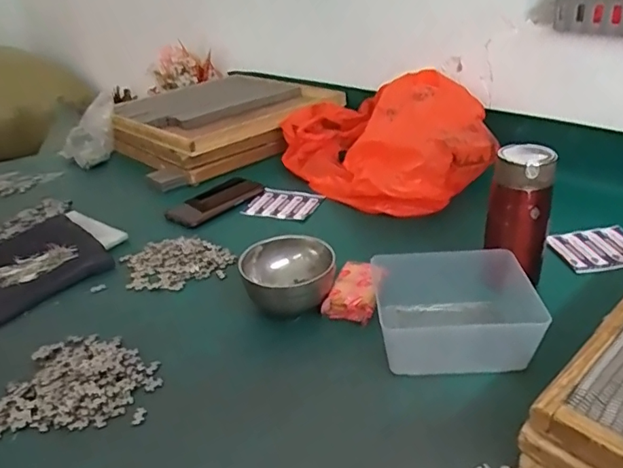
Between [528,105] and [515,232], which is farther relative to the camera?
[528,105]

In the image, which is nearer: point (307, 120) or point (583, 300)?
point (583, 300)

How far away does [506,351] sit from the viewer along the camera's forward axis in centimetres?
48.2

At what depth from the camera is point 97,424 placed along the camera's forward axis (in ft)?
1.57

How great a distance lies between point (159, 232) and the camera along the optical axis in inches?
31.36

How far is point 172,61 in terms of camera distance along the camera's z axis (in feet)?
4.59

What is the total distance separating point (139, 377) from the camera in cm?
51.9

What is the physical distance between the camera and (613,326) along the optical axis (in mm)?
424

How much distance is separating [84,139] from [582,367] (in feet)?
3.38

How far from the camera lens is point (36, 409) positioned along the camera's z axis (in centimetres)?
49.0

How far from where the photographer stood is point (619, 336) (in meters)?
0.41

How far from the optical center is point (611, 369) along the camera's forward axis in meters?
0.39

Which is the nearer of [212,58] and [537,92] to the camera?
[537,92]

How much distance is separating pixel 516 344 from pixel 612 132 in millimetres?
481

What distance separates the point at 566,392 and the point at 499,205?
0.25 m

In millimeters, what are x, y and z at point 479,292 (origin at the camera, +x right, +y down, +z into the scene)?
(187, 65, 578)

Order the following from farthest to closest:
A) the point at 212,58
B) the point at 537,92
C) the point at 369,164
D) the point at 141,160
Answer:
the point at 212,58 > the point at 141,160 > the point at 537,92 > the point at 369,164

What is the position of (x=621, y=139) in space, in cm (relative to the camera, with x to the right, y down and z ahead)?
(46.8, -14.2, 78.3)

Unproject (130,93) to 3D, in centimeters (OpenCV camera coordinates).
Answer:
(-65.8, -51.1, 189.0)

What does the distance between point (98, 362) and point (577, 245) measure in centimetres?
59.4

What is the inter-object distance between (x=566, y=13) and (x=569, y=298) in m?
0.44

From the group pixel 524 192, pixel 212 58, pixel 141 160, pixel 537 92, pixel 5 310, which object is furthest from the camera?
pixel 212 58

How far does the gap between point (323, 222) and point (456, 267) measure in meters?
0.28
